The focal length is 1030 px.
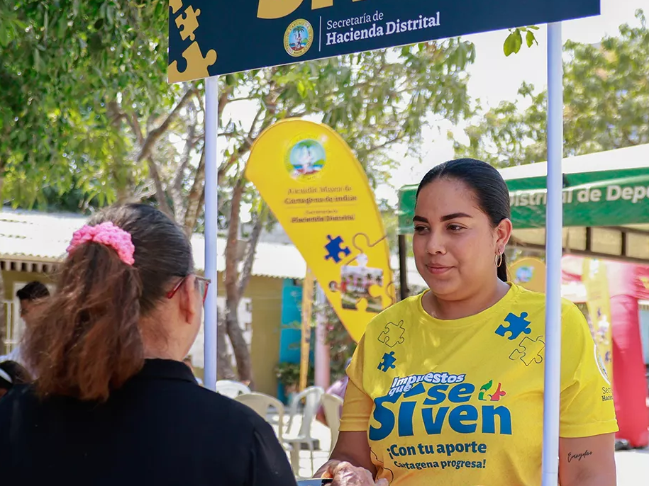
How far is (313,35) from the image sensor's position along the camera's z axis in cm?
229

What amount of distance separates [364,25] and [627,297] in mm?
11489

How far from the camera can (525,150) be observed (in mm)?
19682

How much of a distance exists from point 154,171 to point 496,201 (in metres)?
10.3

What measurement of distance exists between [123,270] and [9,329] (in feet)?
55.0

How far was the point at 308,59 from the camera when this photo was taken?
2330 mm

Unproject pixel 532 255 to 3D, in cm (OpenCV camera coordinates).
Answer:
(232, 14, 1137)

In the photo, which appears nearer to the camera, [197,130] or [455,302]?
[455,302]

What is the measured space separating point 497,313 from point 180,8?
115cm

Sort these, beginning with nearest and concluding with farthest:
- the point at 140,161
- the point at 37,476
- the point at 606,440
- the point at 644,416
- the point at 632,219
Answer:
the point at 37,476
the point at 606,440
the point at 632,219
the point at 140,161
the point at 644,416

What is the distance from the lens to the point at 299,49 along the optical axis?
233cm

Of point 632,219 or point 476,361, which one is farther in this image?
point 632,219

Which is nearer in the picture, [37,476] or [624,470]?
[37,476]

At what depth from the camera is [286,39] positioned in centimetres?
236

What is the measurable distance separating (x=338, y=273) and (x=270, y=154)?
3.58 feet

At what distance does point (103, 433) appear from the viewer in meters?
1.38

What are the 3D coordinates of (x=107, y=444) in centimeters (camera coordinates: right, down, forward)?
(-29, 27, 137)

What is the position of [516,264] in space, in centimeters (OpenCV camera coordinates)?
(201, 23, 1069)

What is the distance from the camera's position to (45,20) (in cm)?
606

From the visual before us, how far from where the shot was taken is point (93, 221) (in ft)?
5.04

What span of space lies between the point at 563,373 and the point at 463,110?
10.1 metres

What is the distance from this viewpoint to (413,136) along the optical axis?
1268cm

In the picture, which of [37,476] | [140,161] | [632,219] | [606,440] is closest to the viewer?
[37,476]
